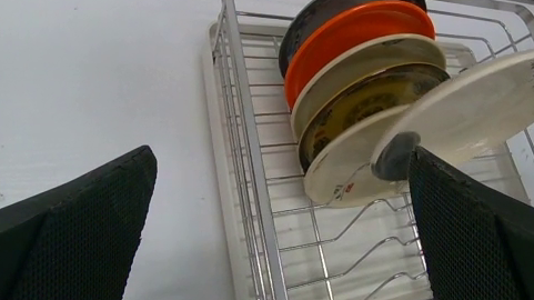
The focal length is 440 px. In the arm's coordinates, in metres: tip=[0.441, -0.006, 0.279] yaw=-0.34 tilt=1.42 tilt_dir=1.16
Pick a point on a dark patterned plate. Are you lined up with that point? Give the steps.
Dark patterned plate: pixel (330, 10)
Going straight down, the gripper lands at: (147, 266)
Gap right in the image ≈ 0.085 m
Gap up in the image ≈ 0.182 m
Image right, in the arm's axes = (cos(yaw), sin(yaw)) = (cos(-0.34), sin(-0.34)) = (0.943, -0.333)
Image up, in the arm's axes = (-sin(yaw), cos(yaw)) = (0.333, 0.943)
Move = gap right · image right + gap up · image up = 0.085 · (0.943, -0.333) + 0.182 · (0.333, 0.943) = (0.141, 0.143) m
New position = tip + move = (0.441, -0.006) + (0.141, 0.143) = (0.582, 0.137) m
Length of the move = √(0.141² + 0.143²) = 0.201 m
Lined up (within 0.02 m)? 0.201 ≥ 0.02, so no
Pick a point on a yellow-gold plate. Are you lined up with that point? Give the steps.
Yellow-gold plate: pixel (369, 105)
Going straight down, the gripper lands at: (147, 266)
Gap right in the image ≈ 0.139 m
Gap up in the image ≈ 0.123 m
Image right, in the arm's axes = (cos(yaw), sin(yaw)) = (cos(-0.34), sin(-0.34)) = (0.943, -0.333)
Image up, in the arm's axes = (-sin(yaw), cos(yaw)) = (0.333, 0.943)
Move = gap right · image right + gap up · image up = 0.139 · (0.943, -0.333) + 0.123 · (0.333, 0.943) = (0.172, 0.070) m
New position = tip + move = (0.441, -0.006) + (0.172, 0.070) = (0.613, 0.064) m
Length of the move = √(0.172² + 0.070²) = 0.186 m
Lined up (within 0.02 m)? 0.186 ≥ 0.02, so no
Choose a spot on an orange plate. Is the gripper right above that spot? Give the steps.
Orange plate: pixel (352, 38)
Going straight down, the gripper lands at: (147, 266)
Gap right in the image ≈ 0.107 m
Gap up in the image ≈ 0.163 m
Image right, in the arm's axes = (cos(yaw), sin(yaw)) = (cos(-0.34), sin(-0.34)) = (0.943, -0.333)
Image up, in the arm's axes = (-sin(yaw), cos(yaw)) = (0.333, 0.943)
Move = gap right · image right + gap up · image up = 0.107 · (0.943, -0.333) + 0.163 · (0.333, 0.943) = (0.155, 0.118) m
New position = tip + move = (0.441, -0.006) + (0.155, 0.118) = (0.596, 0.112) m
Length of the move = √(0.155² + 0.118²) = 0.195 m
Lined up (within 0.02 m)? 0.195 ≥ 0.02, so no
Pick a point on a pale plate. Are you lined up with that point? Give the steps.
Pale plate: pixel (369, 68)
Going straight down, the gripper lands at: (147, 266)
Gap right in the image ≈ 0.120 m
Gap up in the image ≈ 0.136 m
Image right, in the arm's axes = (cos(yaw), sin(yaw)) = (cos(-0.34), sin(-0.34)) = (0.943, -0.333)
Image up, in the arm's axes = (-sin(yaw), cos(yaw)) = (0.333, 0.943)
Move = gap right · image right + gap up · image up = 0.120 · (0.943, -0.333) + 0.136 · (0.333, 0.943) = (0.158, 0.088) m
New position = tip + move = (0.441, -0.006) + (0.158, 0.088) = (0.599, 0.082) m
Length of the move = √(0.158² + 0.088²) = 0.181 m
Lined up (within 0.02 m)? 0.181 ≥ 0.02, so no
